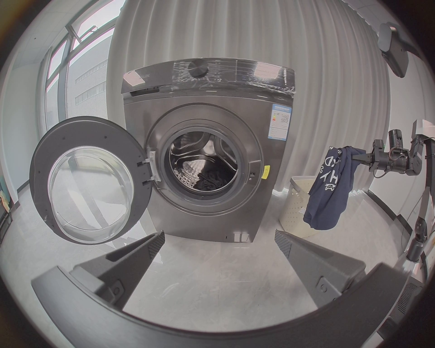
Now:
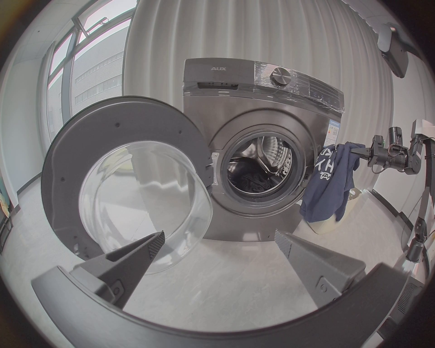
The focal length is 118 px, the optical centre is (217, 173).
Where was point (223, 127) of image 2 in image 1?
[154, 128]
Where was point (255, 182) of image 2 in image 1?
[208, 180]
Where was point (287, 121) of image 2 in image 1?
[215, 113]
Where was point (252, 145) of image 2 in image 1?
[211, 143]
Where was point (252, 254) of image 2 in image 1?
[209, 253]
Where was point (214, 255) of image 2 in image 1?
[171, 250]
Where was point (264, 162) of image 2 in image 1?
[226, 160]
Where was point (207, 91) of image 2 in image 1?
[138, 98]
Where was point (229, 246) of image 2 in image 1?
[188, 243]
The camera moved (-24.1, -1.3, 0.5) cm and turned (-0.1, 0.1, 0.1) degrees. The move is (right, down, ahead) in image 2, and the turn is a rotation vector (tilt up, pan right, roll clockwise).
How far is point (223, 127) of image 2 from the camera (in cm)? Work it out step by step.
In image 1: (154, 128)
Lens distortion: too large to triangulate
Estimated depth: about 36.3 cm
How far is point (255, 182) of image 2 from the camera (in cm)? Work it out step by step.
In image 1: (208, 180)
Lens distortion: small
Corrected for the turn = (208, 180) rotated by (0.1, -0.1, -0.1) degrees = (208, 180)
Shift in x = 208 - 255 = -47 px
Pixels from centre = 208 - 217 = -9 px
Depth = (focal length * move right - pixels from centre * move ahead) / shift = (118 * (-24.1) - (-9) * 0.5) / (-47) = (-2843.8 - (-4.5)) / (-47) = -2839.3 / (-47) = 60.4 cm
